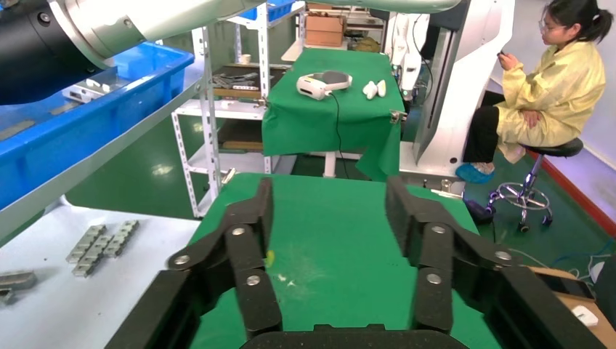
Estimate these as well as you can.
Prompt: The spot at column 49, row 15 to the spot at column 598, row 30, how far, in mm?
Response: The distance is about 2033 millimeters.

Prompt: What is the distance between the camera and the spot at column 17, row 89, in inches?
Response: Roughly 12.5 inches.

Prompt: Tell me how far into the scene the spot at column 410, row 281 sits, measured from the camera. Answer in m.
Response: About 0.534 meters.

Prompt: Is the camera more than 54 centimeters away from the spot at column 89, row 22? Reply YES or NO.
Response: NO

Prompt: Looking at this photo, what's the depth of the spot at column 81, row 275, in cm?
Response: Somewhere near 60.0 centimeters.

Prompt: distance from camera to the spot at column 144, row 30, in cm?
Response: It's about 32.5 centimeters away.

